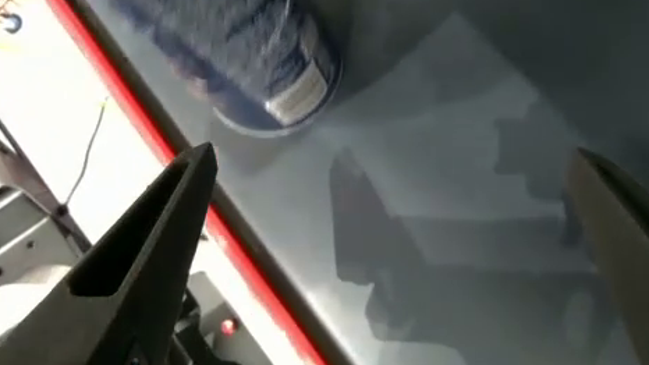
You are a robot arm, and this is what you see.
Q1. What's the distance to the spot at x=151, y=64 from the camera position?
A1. 0.250 meters

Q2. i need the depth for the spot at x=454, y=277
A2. 0.207 meters

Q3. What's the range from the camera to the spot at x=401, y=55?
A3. 0.225 meters

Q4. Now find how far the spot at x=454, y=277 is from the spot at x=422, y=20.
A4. 0.126 meters

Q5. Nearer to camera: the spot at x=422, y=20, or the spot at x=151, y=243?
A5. the spot at x=151, y=243

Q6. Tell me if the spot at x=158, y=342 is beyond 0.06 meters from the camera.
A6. yes

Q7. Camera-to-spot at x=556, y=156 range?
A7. 0.199 meters

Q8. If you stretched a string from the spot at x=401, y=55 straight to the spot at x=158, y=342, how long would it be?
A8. 0.179 meters

